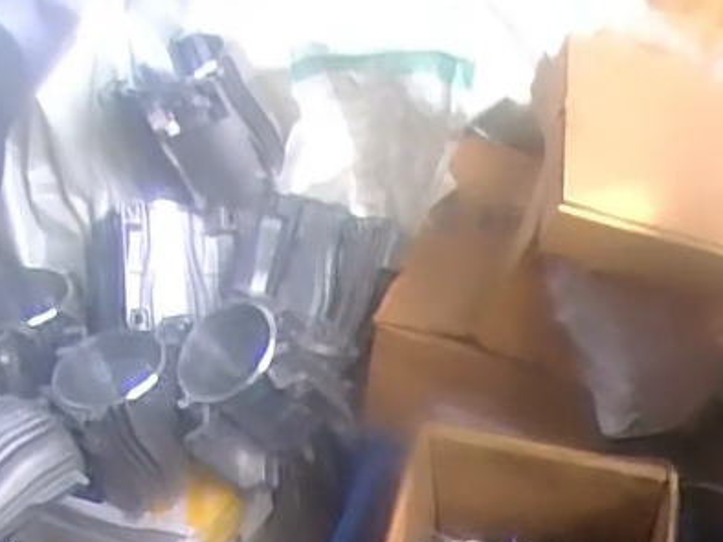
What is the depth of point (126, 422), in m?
0.851
